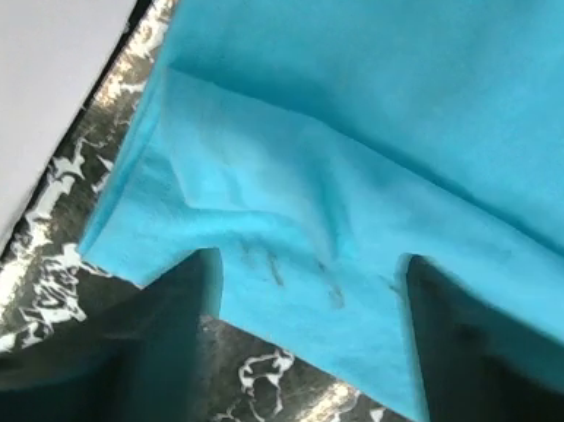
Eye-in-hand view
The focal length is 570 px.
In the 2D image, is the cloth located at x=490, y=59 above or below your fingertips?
above
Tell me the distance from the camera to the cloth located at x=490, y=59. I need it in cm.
18 cm
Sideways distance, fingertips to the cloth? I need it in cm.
6 cm to the right
